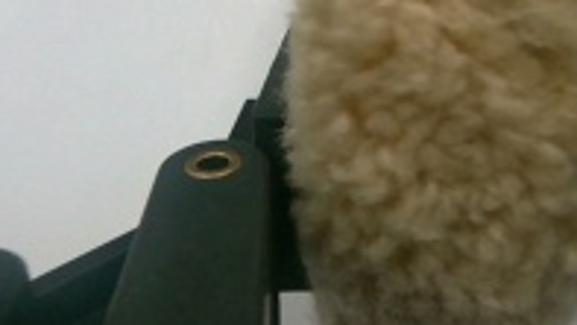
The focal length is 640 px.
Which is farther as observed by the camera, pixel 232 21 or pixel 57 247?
pixel 232 21

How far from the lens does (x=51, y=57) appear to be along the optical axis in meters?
0.216

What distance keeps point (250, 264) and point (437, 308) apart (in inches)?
0.95

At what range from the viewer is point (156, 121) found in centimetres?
19.2

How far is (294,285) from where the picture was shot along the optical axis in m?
0.088

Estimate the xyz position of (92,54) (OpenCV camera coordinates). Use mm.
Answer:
(-61, -35, 213)

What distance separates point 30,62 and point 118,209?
69mm

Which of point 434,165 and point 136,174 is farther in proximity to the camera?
point 136,174

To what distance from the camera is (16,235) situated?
0.182 m

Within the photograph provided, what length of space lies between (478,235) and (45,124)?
0.161m

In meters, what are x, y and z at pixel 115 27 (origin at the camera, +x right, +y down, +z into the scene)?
(-0.055, -0.044, 0.217)

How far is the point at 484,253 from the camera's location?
6.9 cm

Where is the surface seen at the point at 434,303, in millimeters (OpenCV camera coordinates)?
(17, 16, 74)

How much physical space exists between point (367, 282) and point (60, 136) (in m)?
0.143

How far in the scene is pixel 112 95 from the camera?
7.92 inches

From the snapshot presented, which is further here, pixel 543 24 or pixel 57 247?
pixel 57 247

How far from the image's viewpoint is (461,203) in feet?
0.226

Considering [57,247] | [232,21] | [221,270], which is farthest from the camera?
[232,21]

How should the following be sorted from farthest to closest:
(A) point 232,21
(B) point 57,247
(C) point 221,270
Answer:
1. (A) point 232,21
2. (B) point 57,247
3. (C) point 221,270

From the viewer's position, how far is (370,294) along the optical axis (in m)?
0.077

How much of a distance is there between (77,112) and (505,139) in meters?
0.159

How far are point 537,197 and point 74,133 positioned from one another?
6.17 inches

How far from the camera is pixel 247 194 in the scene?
0.242 feet
